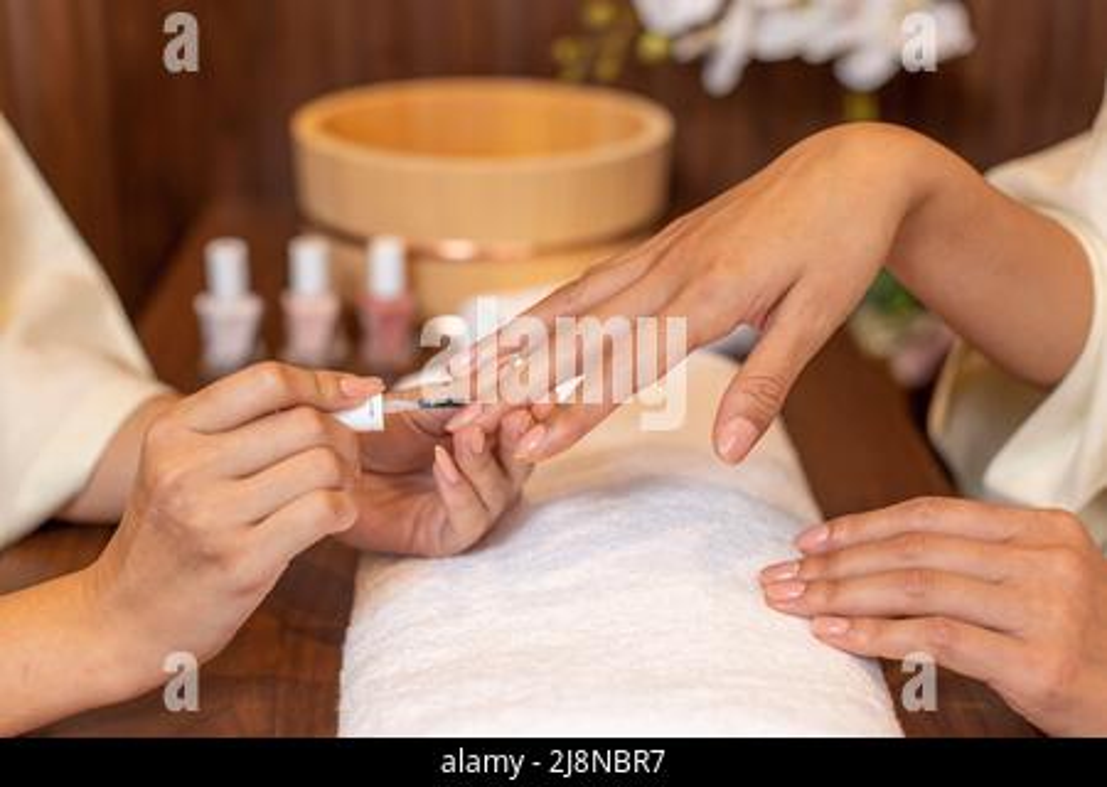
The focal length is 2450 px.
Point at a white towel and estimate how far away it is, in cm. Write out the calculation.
Pixel: (611, 603)
Edge pixels: (345, 652), (813, 520)
Apparent size = √((813 - 345)² + (652 - 520)²) = 486 px
Actual size ≈ 19.0 cm
Distance from the camera = focal length × actual size / apparent size = 2450 × 19.0 / 486 = 95.8 cm
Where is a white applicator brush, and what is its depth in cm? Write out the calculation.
Pixel: (392, 407)
Edge pixels: (338, 419), (463, 402)
Apparent size = √((463 - 338)² + (419 - 402)²) = 126 px
Actual size ≈ 5.0 cm
Distance from the camera = focal length × actual size / apparent size = 2450 × 5.0 / 126 = 97.2 cm
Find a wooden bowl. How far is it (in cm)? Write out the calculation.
Pixel: (485, 163)
Edge pixels: (298, 158), (667, 163)
Apparent size = √((667 - 298)² + (163 - 158)²) = 369 px
Actual size ≈ 21.0 cm
Distance from the camera = focal length × actual size / apparent size = 2450 × 21.0 / 369 = 139.4 cm
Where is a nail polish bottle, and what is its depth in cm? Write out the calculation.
Pixel: (227, 308)
Edge pixels: (227, 239), (227, 372)
Apparent size = 372 - 239 = 133 px
Actual size ≈ 7.2 cm
Distance from the camera = focal length × actual size / apparent size = 2450 × 7.2 / 133 = 132.6 cm
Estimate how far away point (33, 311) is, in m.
1.159
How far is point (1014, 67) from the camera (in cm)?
152.7
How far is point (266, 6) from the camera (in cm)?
155.0
